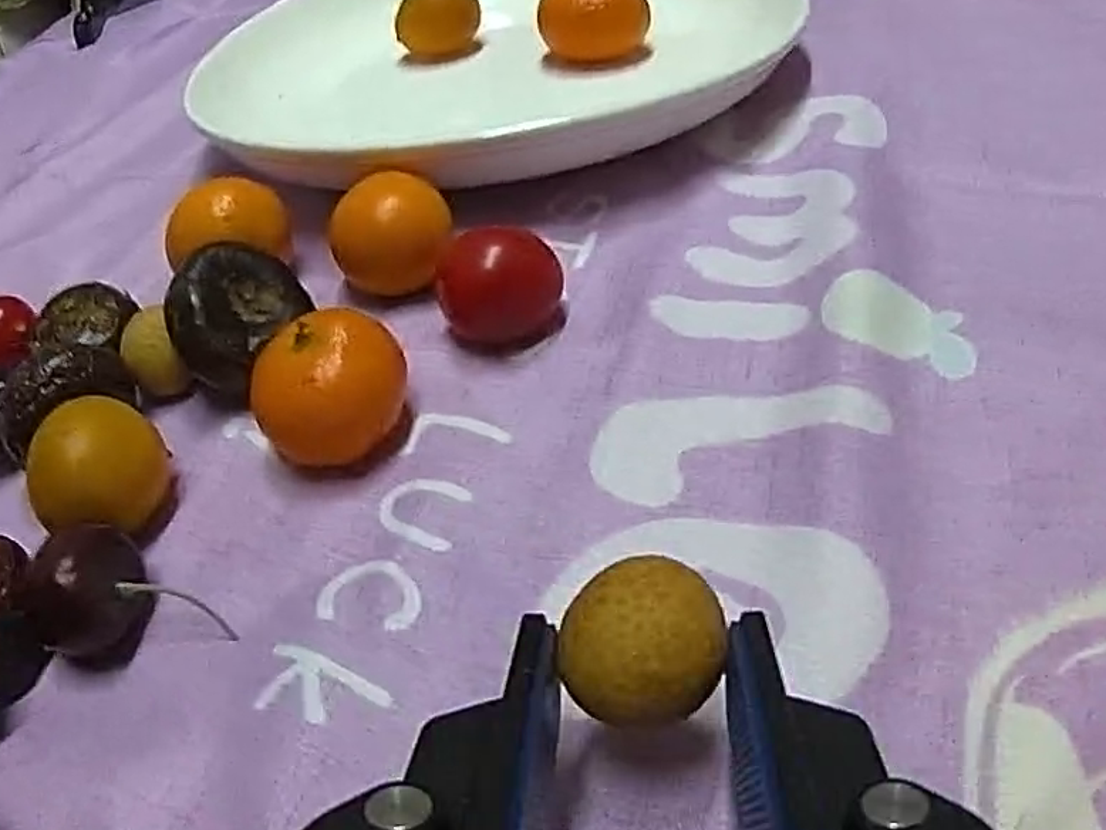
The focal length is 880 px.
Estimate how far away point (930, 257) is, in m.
0.23
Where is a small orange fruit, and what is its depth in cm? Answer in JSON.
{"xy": [333, 374], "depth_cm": 18.4}
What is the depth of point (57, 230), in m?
0.29
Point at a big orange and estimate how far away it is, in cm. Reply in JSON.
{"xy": [222, 208], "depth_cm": 22.8}
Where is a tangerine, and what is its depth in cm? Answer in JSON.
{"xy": [593, 14], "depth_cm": 31.4}
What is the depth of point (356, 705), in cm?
14.8
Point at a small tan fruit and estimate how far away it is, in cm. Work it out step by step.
Location: (641, 637)
Edges: (641, 556), (641, 725)
Size in pixels = 725 - 556 = 169 px
Real size ≈ 2.3 cm
Distance = focal length * real size / size in pixels = 880 * 2.3 / 169 = 12.0 cm
